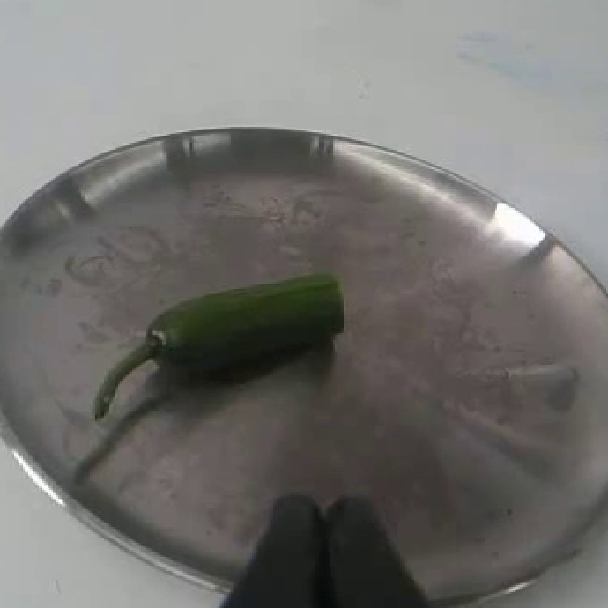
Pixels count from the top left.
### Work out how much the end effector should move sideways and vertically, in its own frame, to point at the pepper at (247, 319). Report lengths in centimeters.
Left by 2.6 centimeters, down by 3.5 centimeters

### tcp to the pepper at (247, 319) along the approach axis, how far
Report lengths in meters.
0.193 meters

